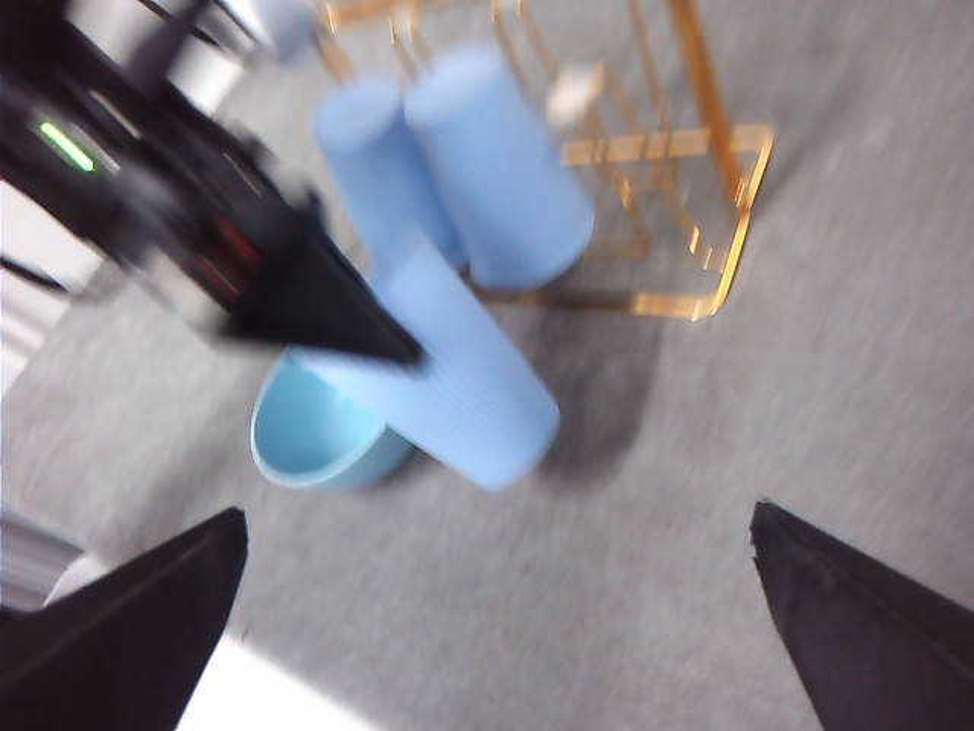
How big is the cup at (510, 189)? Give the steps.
Actual size: about 13.4 cm
Opposite edges: (453, 51), (549, 281)
Size in the image = sqrt((549 - 453)^2 + (281 - 51)^2) = 249 px
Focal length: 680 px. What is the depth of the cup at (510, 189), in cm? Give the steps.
Distance = focal length * actual size / size in the image = 680 * 13.4 / 249 = 36.6 cm
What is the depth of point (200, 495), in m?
0.514
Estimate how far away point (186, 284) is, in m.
0.215
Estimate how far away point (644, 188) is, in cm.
45.4
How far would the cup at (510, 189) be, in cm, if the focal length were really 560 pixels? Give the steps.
Distance = focal length * actual size / size in the image = 560 * 13.4 / 249 = 30.1 cm
